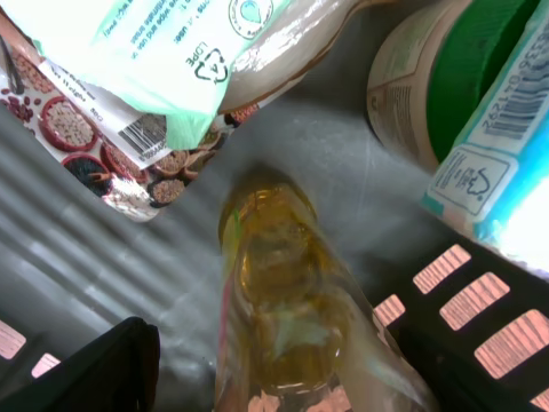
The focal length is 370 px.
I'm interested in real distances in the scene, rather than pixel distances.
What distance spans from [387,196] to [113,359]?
14.2cm

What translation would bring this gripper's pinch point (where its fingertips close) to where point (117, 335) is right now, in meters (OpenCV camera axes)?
(-0.033, -0.005, -0.014)

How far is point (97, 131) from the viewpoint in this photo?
14.4 cm

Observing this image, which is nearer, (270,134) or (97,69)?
(97,69)

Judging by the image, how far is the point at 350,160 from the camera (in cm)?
17.5

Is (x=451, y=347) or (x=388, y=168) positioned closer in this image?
(x=451, y=347)

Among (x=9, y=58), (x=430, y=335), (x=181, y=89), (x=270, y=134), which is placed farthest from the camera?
(x=270, y=134)

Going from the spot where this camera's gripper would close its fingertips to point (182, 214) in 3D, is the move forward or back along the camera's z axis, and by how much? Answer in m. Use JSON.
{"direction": "forward", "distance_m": 0.083}

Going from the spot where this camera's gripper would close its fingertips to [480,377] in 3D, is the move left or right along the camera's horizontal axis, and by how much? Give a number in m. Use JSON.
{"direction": "right", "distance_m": 0.038}

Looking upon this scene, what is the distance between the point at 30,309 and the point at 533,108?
0.690 ft

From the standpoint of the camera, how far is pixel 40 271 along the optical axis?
0.18 m

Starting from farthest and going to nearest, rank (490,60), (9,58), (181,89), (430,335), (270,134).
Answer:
1. (270,134)
2. (430,335)
3. (9,58)
4. (181,89)
5. (490,60)

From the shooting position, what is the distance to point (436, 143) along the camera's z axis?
4.02 inches

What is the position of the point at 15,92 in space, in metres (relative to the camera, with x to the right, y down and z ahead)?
(-0.091, -0.040, 0.128)

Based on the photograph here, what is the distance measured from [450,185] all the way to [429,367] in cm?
3.8

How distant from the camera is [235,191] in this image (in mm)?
177

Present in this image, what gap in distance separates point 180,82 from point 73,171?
0.246 feet

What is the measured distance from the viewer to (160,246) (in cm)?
18.3

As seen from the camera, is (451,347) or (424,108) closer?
(424,108)

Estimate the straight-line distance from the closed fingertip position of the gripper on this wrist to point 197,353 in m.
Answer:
0.13

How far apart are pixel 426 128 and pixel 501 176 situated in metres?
0.04

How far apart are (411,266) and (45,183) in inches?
6.90

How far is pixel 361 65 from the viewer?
16.2 cm

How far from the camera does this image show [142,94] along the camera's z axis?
0.11m

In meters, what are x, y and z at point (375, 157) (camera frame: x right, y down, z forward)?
(0.047, -0.023, 0.175)

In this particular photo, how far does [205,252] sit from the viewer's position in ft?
0.61

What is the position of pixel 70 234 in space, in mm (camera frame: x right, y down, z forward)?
(-98, 13, 177)
